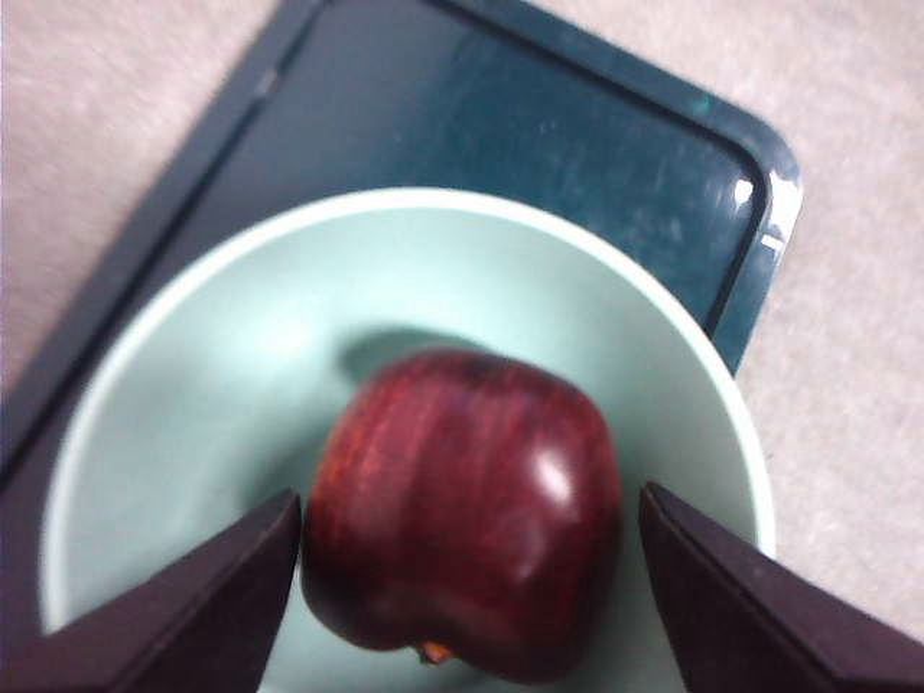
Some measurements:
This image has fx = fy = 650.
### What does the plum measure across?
54 mm

